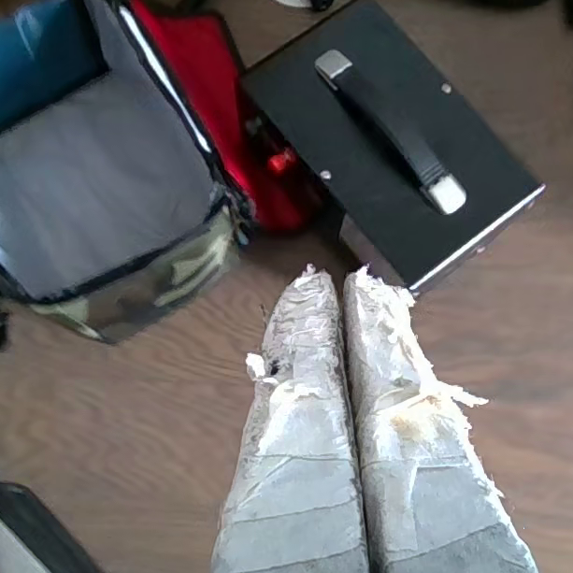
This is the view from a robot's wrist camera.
<question>If you ran np.fliplr on the photo, which side would the bag seen at [82, 190] appear on, left or right?</question>
<answer>right</answer>
<question>If the image were mistakenly rotated a full 360 degrees, which side of centre would the dark case seen at [407, 162] land on, right or left?</question>
<answer>right</answer>
